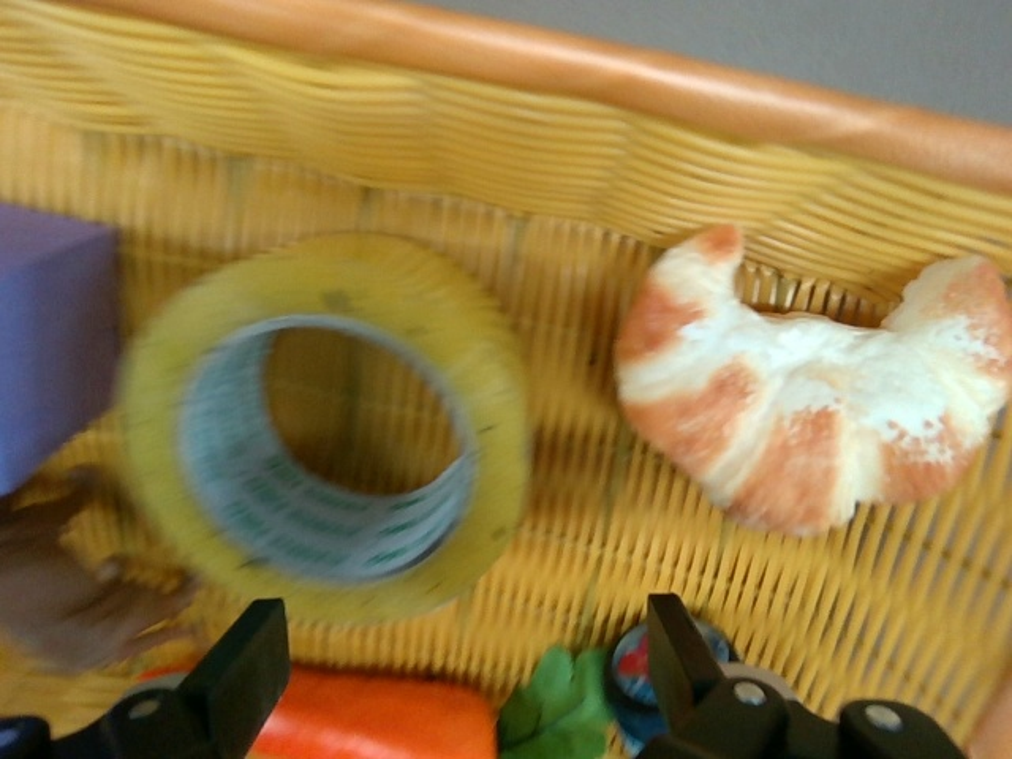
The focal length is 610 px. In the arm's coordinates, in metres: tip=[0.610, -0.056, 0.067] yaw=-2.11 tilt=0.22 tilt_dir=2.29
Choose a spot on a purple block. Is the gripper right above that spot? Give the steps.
Purple block: pixel (57, 260)
Going straight down, the gripper lands at: (475, 571)
Error right in the picture ≈ -0.113 m
Error up in the picture ≈ 0.089 m
Picture right, in the arm's axes = (cos(yaw), sin(yaw)) = (cos(-2.11), sin(-2.11)) = (-0.513, -0.858)
Picture up, in the arm's axes = (-sin(yaw), cos(yaw)) = (0.858, -0.513)
Move = error right × picture right + error up × picture up = -0.113 × (-0.513, -0.858) + 0.089 × (0.858, -0.513) = (0.134, 0.051) m
Goal = tip + move = (0.610, -0.056) + (0.134, 0.051) = (0.744, -0.005) m
Length of the move = √(0.134² + 0.051²) = 0.143 m
Lined up (within 0.02 m)? 0.143 ≥ 0.02, so no
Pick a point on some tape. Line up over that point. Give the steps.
Tape: pixel (264, 528)
Going straight down, the gripper lands at: (475, 571)
Error right in the picture ≈ -0.067 m
Error up in the picture ≈ 0.005 m
Picture right, in the arm's axes = (cos(yaw), sin(yaw)) = (cos(-2.11), sin(-2.11)) = (-0.513, -0.858)
Picture up, in the arm's axes = (-sin(yaw), cos(yaw)) = (0.858, -0.513)
Move = error right × picture right + error up × picture up = -0.067 × (-0.513, -0.858) + 0.005 × (0.858, -0.513) = (0.039, 0.055) m
Goal = tip + move = (0.610, -0.056) + (0.039, 0.055) = (0.649, -0.001) m
Length of the move = √(0.039² + 0.055²) = 0.067 m
Already lined up (within 0.02 m)? 0.067 ≥ 0.02, so no
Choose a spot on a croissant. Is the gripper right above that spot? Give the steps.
Croissant: pixel (799, 418)
Going straight down, the gripper lands at: (475, 571)
Error right in the picture ≈ 0.085 m
Error up in the picture ≈ 0.049 m
Picture right, in the arm's axes = (cos(yaw), sin(yaw)) = (cos(-2.11), sin(-2.11)) = (-0.513, -0.858)
Picture up, in the arm's axes = (-sin(yaw), cos(yaw)) = (0.858, -0.513)
Move = error right × picture right + error up × picture up = 0.085 × (-0.513, -0.858) + 0.049 × (0.858, -0.513) = (-0.002, -0.098) m
Goal = tip + move = (0.610, -0.056) + (-0.002, -0.098) = (0.608, -0.154) m
Length of the move = √((-0.002)² + (-0.098)²) = 0.098 m
Lined up (within 0.02 m)? 0.098 ≥ 0.02, so no
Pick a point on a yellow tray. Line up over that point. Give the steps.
Yellow tray: pixel (223, 130)
Going straight down, the gripper lands at: (475, 571)
Error right in the picture ≈ -0.067 m
Error up in the picture ≈ 0.122 m
Picture right, in the arm's axes = (cos(yaw), sin(yaw)) = (cos(-2.11), sin(-2.11)) = (-0.513, -0.858)
Picture up, in the arm's axes = (-sin(yaw), cos(yaw)) = (0.858, -0.513)
Move = error right × picture right + error up × picture up = -0.067 × (-0.513, -0.858) + 0.122 × (0.858, -0.513) = (0.139, -0.005) m
Goal = tip + move = (0.610, -0.056) + (0.139, -0.005) = (0.749, -0.061) m
Length of the move = √(0.139² + (-0.005)²) = 0.139 m
Already lined up (within 0.02 m)? 0.139 ≥ 0.02, so no
